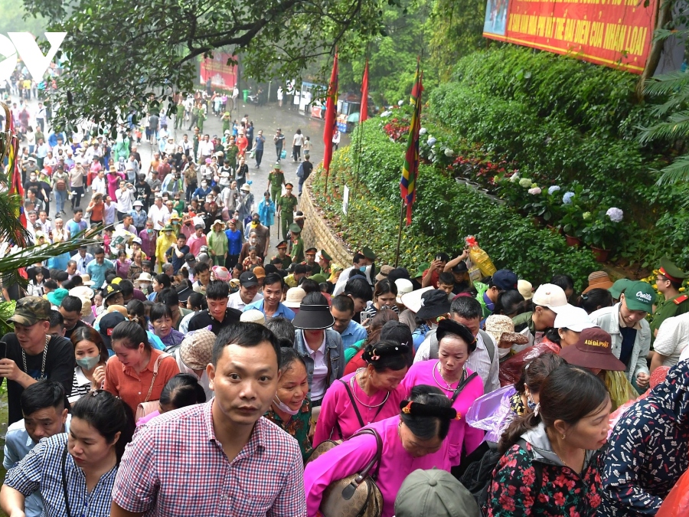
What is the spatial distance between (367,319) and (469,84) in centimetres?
1353

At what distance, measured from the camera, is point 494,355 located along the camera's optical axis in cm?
495

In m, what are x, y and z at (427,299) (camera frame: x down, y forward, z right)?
(0.31, 6.14, 0.63)

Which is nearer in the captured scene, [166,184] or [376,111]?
[166,184]

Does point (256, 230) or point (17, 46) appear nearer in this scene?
point (17, 46)

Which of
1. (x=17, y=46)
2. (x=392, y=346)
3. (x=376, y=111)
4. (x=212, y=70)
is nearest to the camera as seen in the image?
(x=392, y=346)

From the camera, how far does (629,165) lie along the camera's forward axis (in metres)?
11.3

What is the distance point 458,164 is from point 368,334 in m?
10.0

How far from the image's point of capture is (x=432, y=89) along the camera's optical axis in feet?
73.6

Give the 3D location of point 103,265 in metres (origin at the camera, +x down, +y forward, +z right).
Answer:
(0.12, 13.55, -4.03)

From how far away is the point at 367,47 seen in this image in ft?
51.0

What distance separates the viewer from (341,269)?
37.7ft

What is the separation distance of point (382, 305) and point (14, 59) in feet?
12.8

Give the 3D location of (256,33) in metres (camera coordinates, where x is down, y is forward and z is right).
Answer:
(-3.60, 12.94, -1.41)

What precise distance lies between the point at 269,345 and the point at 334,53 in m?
13.6

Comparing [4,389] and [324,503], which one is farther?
[4,389]

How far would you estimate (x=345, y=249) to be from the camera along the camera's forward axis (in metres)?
14.8

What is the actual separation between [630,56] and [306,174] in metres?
12.4

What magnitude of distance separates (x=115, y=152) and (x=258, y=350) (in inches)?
1051

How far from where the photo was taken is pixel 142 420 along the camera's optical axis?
3.70 metres

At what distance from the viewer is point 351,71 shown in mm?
36032

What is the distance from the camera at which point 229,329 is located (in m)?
2.51

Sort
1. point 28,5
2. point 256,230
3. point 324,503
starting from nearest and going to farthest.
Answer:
point 324,503 → point 28,5 → point 256,230
